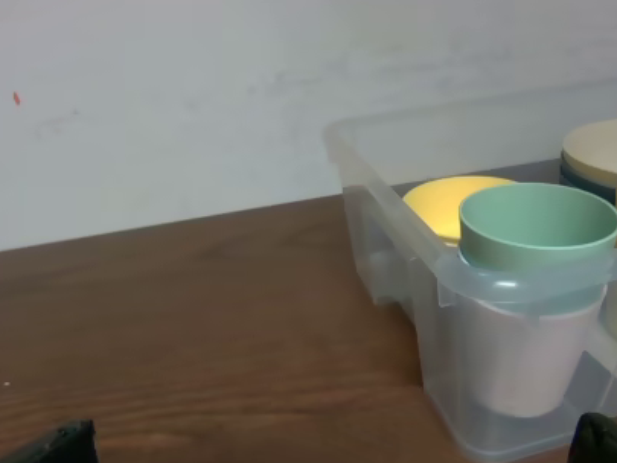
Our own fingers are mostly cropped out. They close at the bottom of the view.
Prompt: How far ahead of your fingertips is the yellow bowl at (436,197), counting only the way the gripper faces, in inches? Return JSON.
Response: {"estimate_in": 13.5}

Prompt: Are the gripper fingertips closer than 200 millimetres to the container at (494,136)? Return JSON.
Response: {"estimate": false}

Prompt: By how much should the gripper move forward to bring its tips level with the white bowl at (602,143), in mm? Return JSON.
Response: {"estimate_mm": 366}

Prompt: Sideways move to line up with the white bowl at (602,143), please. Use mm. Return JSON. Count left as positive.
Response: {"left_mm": -245}

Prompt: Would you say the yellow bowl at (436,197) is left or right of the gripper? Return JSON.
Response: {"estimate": "right"}

